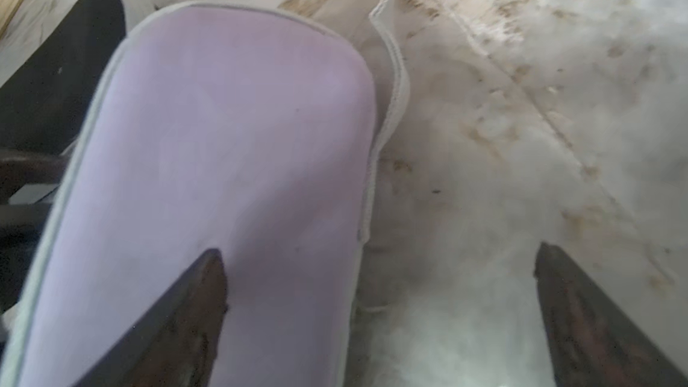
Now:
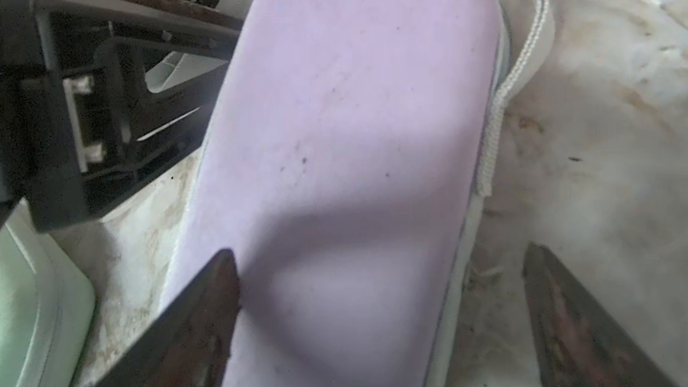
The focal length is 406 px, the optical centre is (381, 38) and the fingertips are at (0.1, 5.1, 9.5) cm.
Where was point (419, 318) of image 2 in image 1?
[318, 363]
